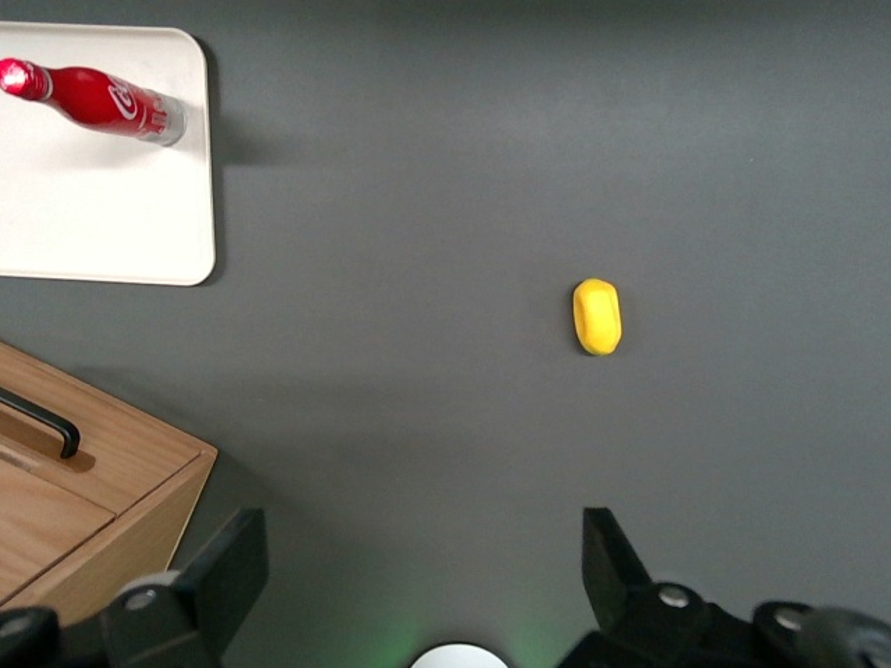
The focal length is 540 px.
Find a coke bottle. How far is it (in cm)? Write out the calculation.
Position in the image: (98, 100)
Endpoints: (82, 126), (100, 71)
Size in pixels = √((100 − 82)² + (126 − 71)²) = 58 px
Physical size ≈ 5.0 cm
Depth = focal length × physical size ÷ size in pixels = 540 × 5.0 ÷ 58 = 46.6 cm
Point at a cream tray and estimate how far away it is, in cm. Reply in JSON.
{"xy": [98, 210], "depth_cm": 59.5}
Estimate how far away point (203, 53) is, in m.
0.56
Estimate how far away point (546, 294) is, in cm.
58.9
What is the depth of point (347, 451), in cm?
64.0
